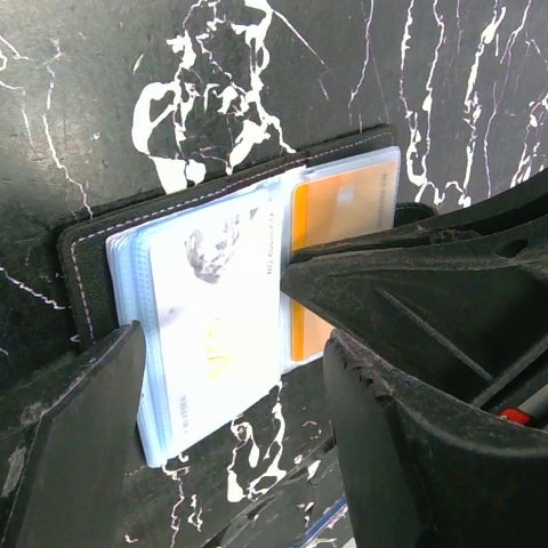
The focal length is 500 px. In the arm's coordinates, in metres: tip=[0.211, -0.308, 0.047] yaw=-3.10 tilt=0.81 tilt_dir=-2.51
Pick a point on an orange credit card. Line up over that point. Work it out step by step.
Orange credit card: pixel (341, 206)
Going straight down, the gripper lands at: (187, 310)
Error right in the image ≈ 0.078 m
Error up in the image ≈ 0.020 m
Image right, in the arm's axes = (cos(yaw), sin(yaw)) = (cos(-3.10), sin(-3.10)) = (-0.999, -0.042)
Image up, in the arm's axes = (-sin(yaw), cos(yaw)) = (0.042, -0.999)
Move = error right × image right + error up × image up = 0.078 × (-0.999, -0.042) + 0.020 × (0.042, -0.999) = (-0.077, -0.023) m
Goal = tip + move = (0.211, -0.308) + (-0.077, -0.023) = (0.134, -0.331) m
Distance to move = √((-0.077)² + (-0.023)²) = 0.080 m
Lined up before moving (within 0.02 m)? 0.080 ≥ 0.02, so no
